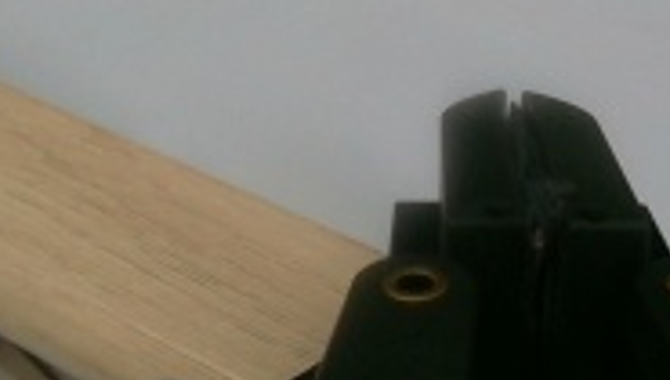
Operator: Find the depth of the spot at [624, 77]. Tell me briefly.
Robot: Looks like 27.4 cm.
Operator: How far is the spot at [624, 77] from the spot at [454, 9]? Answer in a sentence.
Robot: I'd say 7.2 cm.
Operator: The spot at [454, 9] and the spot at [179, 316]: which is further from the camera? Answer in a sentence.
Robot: The spot at [454, 9] is further away.
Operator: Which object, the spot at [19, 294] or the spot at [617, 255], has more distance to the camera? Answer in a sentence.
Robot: That's the spot at [19, 294].
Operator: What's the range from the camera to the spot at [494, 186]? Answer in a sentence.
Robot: I'd say 8.4 cm.
